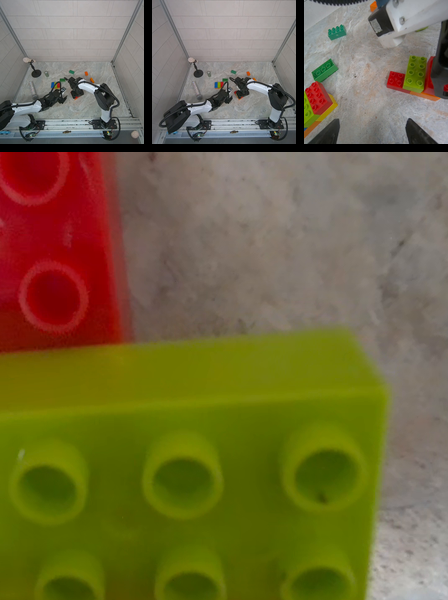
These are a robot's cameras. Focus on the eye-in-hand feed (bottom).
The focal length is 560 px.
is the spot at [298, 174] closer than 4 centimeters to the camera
no

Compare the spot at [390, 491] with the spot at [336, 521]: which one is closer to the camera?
spot at [336, 521]

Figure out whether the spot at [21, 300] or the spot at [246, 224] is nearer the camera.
spot at [21, 300]

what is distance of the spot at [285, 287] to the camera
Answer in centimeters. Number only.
10.2

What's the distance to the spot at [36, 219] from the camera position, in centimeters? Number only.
7.3

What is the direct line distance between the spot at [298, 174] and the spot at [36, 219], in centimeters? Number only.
4.4

